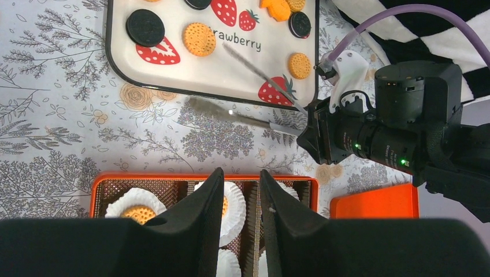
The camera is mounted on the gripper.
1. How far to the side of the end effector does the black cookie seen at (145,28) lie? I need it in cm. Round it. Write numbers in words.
left by thirteen centimetres
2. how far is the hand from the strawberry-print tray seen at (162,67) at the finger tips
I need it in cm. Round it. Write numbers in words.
twenty-five centimetres
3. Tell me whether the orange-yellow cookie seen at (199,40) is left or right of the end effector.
left
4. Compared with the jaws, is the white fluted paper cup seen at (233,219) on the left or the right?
left
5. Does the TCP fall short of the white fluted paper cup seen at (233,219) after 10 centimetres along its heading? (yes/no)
no
